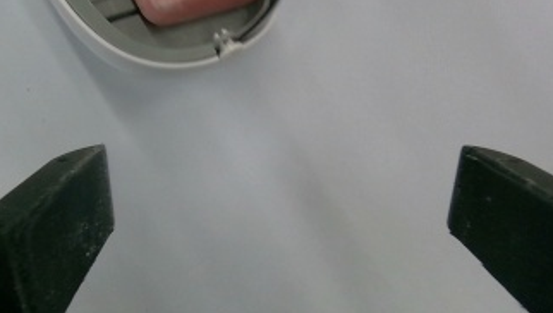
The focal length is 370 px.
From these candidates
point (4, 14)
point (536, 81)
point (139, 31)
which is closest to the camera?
point (139, 31)

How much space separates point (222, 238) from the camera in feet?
0.580

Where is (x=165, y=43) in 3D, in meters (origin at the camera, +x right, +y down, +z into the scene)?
(-0.040, -0.041, 0.131)

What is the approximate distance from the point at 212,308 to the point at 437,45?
0.550ft

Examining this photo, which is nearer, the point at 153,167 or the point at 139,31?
the point at 139,31

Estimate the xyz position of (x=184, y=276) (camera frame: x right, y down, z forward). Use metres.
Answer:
(-0.043, 0.056, 0.175)

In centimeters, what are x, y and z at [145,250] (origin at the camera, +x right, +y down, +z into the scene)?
(-6.2, 4.4, 17.3)

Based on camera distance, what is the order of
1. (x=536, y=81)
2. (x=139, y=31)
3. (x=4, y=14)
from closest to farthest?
(x=139, y=31) → (x=4, y=14) → (x=536, y=81)

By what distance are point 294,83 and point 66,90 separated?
0.109 m

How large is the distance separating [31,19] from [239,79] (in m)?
0.104

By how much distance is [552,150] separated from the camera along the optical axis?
0.632ft

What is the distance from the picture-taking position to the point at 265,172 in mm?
179

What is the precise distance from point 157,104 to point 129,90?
0.015m

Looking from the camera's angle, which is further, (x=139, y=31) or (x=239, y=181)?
(x=239, y=181)

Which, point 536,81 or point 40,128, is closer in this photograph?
point 40,128

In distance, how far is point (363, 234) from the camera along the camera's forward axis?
0.183 metres

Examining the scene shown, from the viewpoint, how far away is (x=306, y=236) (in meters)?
0.181

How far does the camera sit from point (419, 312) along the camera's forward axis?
0.186 metres

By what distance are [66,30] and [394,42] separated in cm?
15.9

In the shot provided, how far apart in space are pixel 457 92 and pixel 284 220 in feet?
0.348

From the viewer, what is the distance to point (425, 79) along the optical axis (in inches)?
7.35

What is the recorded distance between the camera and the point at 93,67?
171 mm

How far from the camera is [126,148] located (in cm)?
17.2
